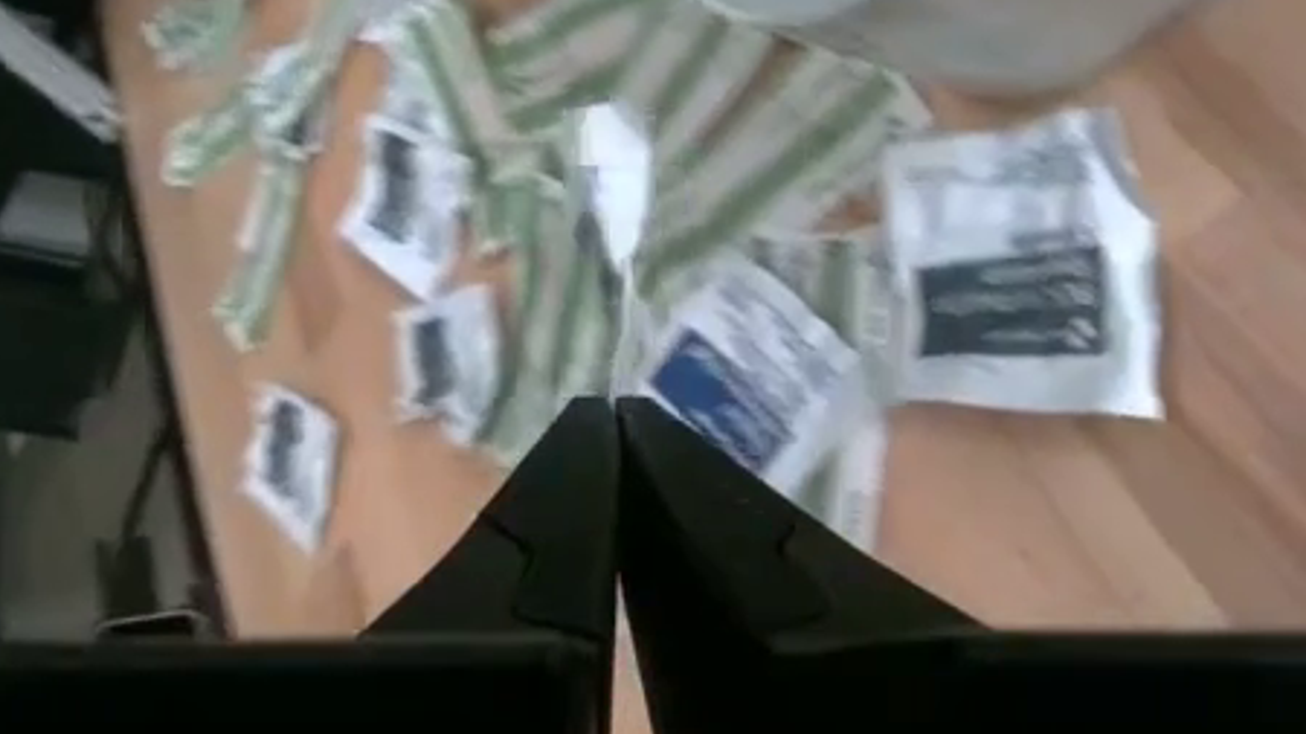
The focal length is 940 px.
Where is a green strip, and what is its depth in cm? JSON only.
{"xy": [732, 216], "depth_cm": 22.6}
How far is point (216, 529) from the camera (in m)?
0.396
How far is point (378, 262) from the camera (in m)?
0.325
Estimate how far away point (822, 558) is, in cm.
6.7
